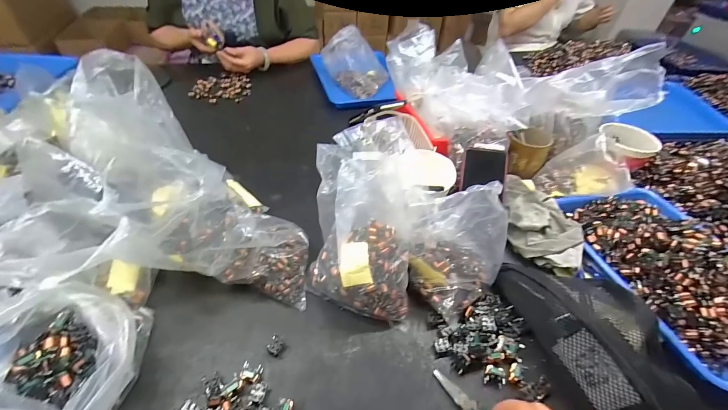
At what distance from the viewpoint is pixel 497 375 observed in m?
0.375

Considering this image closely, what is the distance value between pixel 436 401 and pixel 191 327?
31.5 cm

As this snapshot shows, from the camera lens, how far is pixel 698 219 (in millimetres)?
585

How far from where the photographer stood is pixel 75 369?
0.314m

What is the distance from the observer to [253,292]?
1.494 ft

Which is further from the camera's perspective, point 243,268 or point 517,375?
point 243,268

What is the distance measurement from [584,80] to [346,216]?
51.5 cm

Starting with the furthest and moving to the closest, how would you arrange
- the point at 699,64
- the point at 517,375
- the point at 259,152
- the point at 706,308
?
1. the point at 699,64
2. the point at 259,152
3. the point at 706,308
4. the point at 517,375

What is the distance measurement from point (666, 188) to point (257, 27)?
1097 millimetres

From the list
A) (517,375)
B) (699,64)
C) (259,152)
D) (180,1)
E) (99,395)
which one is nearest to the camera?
(99,395)

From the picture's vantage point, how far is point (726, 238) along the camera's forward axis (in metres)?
0.560

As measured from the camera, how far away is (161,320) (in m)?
0.414

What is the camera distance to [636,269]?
1.552 feet

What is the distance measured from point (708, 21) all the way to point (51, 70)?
2.123m

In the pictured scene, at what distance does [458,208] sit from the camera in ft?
1.521

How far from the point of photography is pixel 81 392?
283mm

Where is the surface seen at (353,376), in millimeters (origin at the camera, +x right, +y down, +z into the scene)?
(-13, 201, 376)

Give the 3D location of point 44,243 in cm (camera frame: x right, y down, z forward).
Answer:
(-36.3, 4.4, 36.5)

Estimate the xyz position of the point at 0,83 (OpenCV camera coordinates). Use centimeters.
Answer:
(-92.6, -30.9, 81.5)

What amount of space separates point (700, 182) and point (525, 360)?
20.74 inches

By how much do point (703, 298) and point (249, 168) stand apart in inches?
29.92

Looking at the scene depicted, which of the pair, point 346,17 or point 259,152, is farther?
point 346,17

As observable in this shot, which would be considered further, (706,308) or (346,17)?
(346,17)
